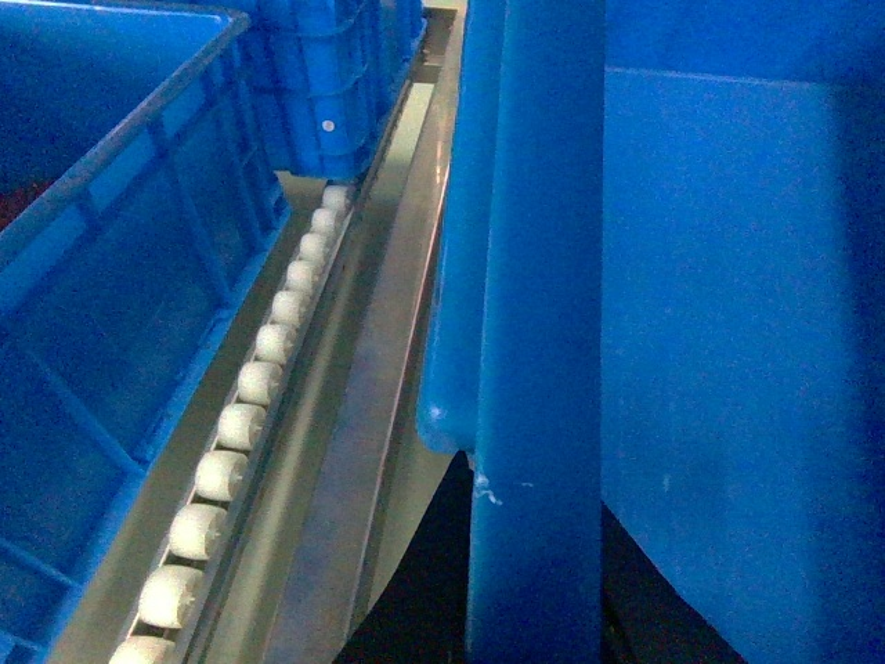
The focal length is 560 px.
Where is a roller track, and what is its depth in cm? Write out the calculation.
Pixel: (262, 381)
Edge pixels: (219, 420), (265, 440)
Span in the image = √((265 − 219)² + (440 − 420)²) = 50 px
Real span ≈ 3.1 cm
Depth = focal length × real span / span in the image = 560 × 3.1 / 50 = 34.7 cm
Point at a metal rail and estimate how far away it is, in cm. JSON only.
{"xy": [401, 347], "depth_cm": 35.3}
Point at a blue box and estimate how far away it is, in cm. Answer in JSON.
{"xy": [125, 249], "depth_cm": 29.9}
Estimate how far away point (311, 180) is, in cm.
54.7
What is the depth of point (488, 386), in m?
0.067
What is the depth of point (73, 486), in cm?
28.7
